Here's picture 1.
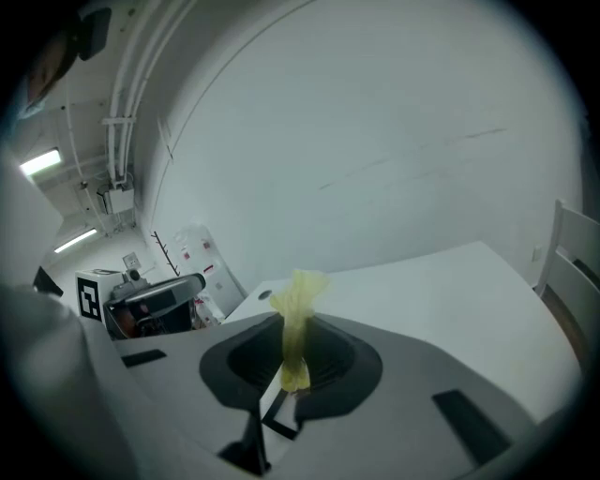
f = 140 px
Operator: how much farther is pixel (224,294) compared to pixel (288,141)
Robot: It's 22.9 inches farther away.
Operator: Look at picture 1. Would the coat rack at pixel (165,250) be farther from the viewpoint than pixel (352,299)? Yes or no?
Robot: Yes.
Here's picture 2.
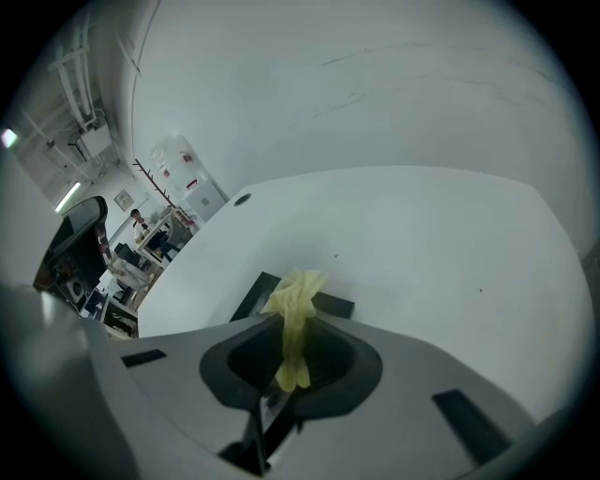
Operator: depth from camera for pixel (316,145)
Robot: The depth is 20.9 inches.
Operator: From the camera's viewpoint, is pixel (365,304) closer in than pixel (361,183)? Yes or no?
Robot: Yes.
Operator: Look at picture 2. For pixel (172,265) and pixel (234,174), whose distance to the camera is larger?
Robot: Pixel (234,174) is more distant.
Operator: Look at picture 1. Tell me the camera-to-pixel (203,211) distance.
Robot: Roughly 44.5 inches from the viewpoint.
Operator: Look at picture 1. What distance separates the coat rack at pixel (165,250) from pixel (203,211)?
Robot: They're about 57.2 inches apart.
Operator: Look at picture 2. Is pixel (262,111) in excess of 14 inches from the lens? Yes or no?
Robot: Yes.
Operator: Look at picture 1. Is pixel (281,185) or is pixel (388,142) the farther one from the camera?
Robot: It's pixel (281,185).
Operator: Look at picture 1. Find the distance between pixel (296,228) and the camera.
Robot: 31.8 inches or so.
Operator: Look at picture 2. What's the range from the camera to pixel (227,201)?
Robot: The camera is 47.8 inches from pixel (227,201).
